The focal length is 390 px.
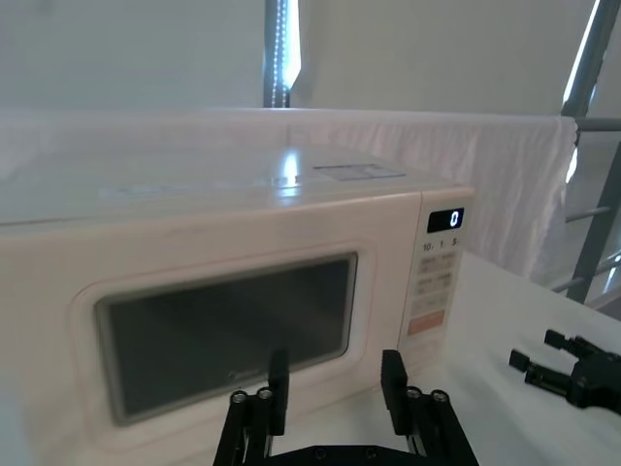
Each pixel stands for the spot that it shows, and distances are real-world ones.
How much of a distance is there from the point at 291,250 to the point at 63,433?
22.1 cm

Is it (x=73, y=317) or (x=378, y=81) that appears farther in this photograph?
(x=378, y=81)

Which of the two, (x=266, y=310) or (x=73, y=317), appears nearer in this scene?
(x=73, y=317)

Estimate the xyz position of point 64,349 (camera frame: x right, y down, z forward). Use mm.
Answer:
(-173, 81, 264)

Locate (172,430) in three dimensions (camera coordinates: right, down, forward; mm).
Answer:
(-125, 175, 336)

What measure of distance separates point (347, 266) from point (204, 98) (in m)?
0.58

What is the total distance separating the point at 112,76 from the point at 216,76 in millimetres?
196

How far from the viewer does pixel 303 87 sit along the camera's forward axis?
0.90m

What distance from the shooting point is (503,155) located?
3.323 feet

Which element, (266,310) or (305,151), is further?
(305,151)

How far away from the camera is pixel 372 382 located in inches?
17.99

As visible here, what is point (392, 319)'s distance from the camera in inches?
16.85

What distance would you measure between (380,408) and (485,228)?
78.7 centimetres

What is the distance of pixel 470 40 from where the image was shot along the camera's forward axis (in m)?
1.12

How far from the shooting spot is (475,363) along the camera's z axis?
0.53 meters

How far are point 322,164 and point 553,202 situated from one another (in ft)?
3.50

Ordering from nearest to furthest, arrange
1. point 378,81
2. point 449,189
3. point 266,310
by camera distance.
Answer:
point 266,310 → point 449,189 → point 378,81

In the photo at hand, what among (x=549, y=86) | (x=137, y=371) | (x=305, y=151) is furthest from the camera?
(x=549, y=86)

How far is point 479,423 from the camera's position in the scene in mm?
433

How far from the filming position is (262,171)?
42.4 cm

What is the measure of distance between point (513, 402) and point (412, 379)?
0.12 meters

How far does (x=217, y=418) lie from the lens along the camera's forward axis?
1.174 feet

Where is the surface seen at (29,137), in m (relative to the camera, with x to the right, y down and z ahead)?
(-0.353, -0.118, 0.473)
